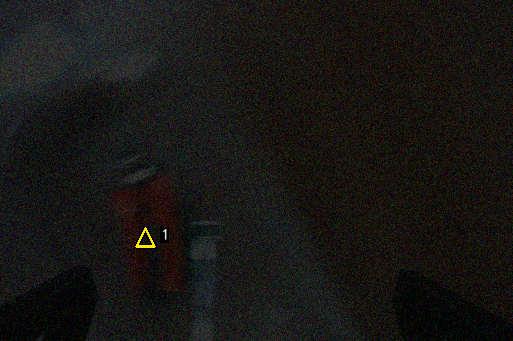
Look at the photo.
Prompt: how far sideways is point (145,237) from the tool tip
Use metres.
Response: 0.094 to the left

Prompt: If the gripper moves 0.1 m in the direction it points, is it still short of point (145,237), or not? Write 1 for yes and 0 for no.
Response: 1

